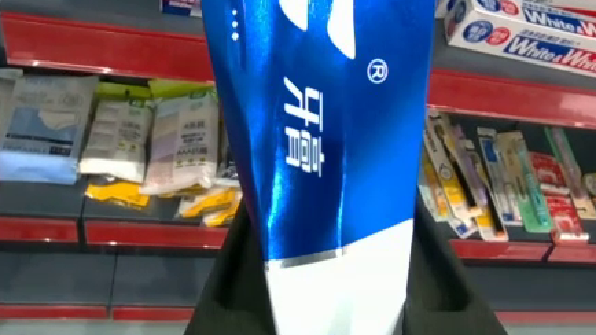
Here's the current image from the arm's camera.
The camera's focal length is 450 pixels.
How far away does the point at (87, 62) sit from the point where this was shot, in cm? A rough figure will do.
Roughly 37 centimetres
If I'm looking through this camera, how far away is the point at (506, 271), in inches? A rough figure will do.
Roughly 47 inches
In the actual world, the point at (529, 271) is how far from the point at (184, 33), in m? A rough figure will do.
Roughly 1.16 metres
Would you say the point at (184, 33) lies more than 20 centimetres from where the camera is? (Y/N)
Y
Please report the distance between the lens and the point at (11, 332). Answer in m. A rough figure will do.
Roughly 0.99 metres
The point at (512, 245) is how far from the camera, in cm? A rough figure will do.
Roughly 86 centimetres
